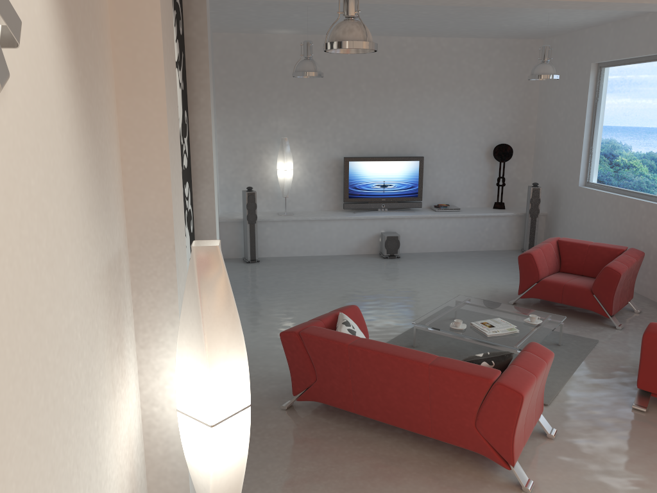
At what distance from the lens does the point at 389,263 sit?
8.87 metres

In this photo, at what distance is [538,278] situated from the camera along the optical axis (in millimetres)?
6700

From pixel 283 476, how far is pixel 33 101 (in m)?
2.94

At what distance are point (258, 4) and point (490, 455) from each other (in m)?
5.38

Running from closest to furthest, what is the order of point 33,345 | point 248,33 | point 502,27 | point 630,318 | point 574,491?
point 33,345, point 574,491, point 630,318, point 502,27, point 248,33

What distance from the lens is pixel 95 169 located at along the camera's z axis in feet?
6.57

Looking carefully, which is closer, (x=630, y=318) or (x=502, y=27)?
(x=630, y=318)

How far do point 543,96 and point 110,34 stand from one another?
29.1 ft

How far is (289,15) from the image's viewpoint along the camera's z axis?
23.9ft

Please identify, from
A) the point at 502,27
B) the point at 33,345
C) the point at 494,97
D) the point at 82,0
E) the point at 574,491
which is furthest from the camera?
the point at 494,97

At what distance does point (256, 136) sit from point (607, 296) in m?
5.78

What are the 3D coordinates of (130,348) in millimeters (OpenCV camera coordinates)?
(-860, 445, 2473)

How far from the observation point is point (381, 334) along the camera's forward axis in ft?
19.8

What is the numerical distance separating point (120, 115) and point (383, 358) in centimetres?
228

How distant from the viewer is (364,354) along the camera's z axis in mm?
3864

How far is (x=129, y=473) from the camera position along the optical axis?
7.82ft

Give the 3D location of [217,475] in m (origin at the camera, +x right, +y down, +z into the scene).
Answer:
(-0.47, 0.97, 2.40)

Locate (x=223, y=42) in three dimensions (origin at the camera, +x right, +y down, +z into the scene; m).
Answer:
(-1.65, -3.21, 8.97)

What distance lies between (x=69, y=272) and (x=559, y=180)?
8.90m

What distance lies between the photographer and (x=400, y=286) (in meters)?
7.70

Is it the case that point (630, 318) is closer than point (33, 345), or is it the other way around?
point (33, 345)

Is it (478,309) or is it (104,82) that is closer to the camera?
(104,82)

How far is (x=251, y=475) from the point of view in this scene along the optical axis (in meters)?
3.68
